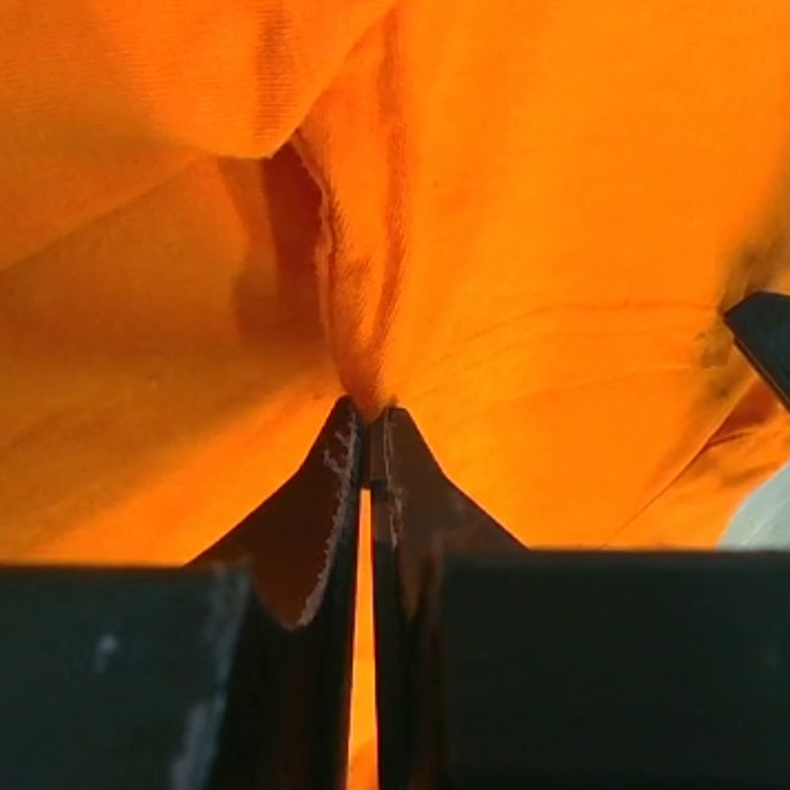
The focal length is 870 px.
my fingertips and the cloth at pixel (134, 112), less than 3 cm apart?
no

